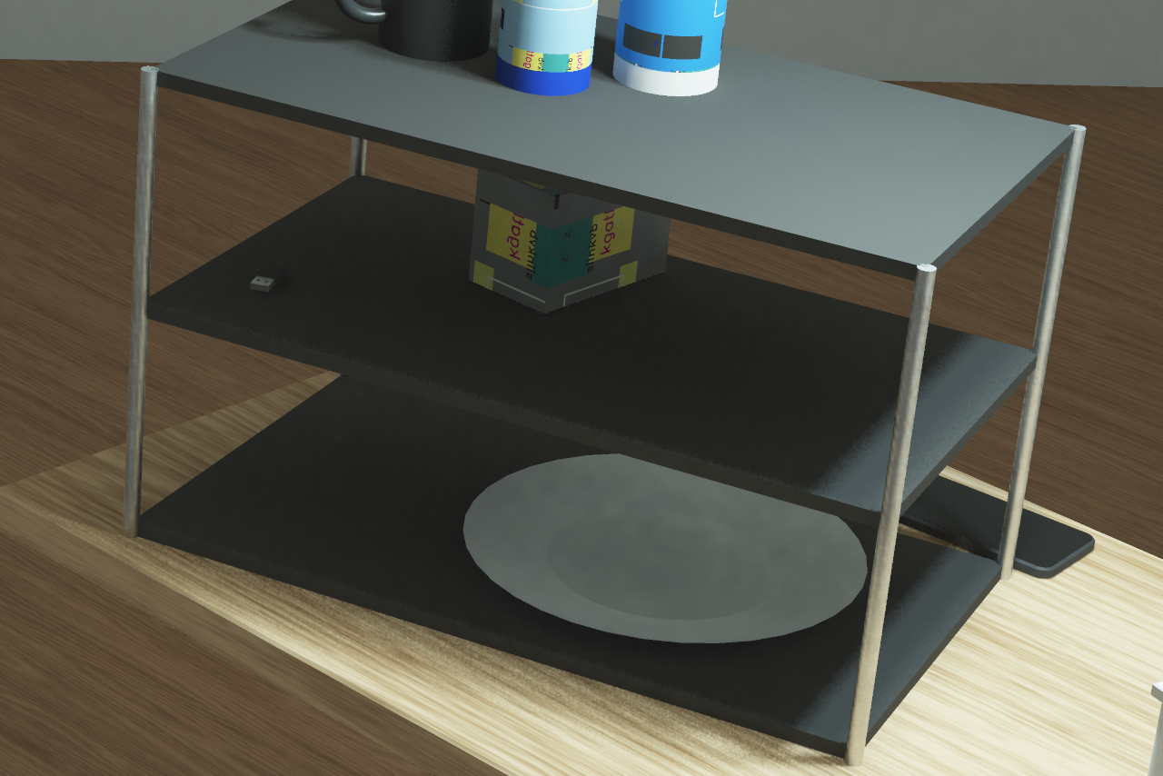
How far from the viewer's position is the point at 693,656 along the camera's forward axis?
1.968 metres

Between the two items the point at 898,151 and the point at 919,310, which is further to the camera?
the point at 898,151

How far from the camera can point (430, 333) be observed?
78.52 inches

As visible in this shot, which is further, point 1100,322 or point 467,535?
point 1100,322

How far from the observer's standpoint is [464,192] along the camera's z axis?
5.220 meters

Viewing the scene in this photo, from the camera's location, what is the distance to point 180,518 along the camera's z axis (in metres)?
2.069

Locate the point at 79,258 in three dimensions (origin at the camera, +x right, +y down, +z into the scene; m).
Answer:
(-0.742, -0.191, 4.829)

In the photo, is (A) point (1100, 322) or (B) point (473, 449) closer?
(B) point (473, 449)

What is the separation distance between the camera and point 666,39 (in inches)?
77.29

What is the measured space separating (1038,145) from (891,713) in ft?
1.151

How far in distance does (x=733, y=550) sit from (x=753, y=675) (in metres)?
0.154

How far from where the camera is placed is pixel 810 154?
190.7 centimetres

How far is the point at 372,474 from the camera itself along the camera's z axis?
84.68 inches

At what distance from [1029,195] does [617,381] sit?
140.90 inches

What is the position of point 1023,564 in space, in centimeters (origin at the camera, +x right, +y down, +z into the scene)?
(28.8, 11.5, 212.8)

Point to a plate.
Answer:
(661, 552)

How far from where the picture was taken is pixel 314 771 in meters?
3.590

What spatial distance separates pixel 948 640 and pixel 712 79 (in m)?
0.377
